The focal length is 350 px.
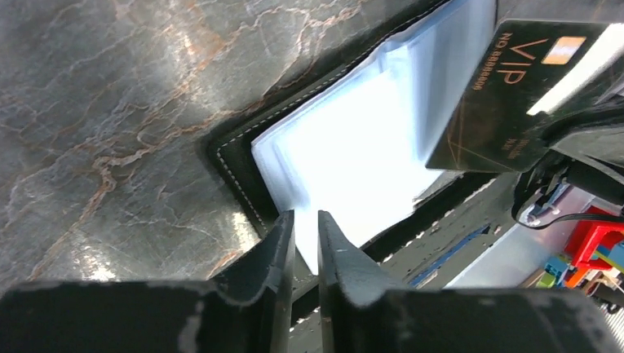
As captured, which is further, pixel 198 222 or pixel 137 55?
pixel 198 222

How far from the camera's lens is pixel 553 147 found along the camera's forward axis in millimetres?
155

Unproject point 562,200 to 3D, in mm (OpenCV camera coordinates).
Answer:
(312, 31, 439)

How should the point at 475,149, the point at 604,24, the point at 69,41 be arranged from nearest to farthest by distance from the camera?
1. the point at 69,41
2. the point at 604,24
3. the point at 475,149

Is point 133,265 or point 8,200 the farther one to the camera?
point 133,265

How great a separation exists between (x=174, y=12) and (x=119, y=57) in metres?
0.019

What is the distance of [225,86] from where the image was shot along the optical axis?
112 mm

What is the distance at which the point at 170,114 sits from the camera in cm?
10.6

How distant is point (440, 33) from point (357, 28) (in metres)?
0.041

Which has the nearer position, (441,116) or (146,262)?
(146,262)

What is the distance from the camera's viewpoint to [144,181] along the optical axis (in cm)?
11.1

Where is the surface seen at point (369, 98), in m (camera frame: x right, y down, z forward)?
(0.023, -0.032, 0.142)

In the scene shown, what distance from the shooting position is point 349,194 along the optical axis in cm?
16.6

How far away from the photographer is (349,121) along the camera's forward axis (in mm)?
142

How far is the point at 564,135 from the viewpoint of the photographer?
0.150m

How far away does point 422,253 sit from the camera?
28.0cm

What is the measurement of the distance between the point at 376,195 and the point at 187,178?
0.098m

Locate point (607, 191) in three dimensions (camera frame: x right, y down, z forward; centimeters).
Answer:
(29.1, 1.5, 34.6)

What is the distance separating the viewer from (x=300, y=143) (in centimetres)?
13.3

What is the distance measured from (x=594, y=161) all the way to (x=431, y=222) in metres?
0.121

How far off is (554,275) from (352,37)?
30.36 inches

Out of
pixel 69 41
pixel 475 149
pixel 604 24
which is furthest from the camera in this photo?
pixel 475 149

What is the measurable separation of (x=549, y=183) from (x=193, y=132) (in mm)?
392
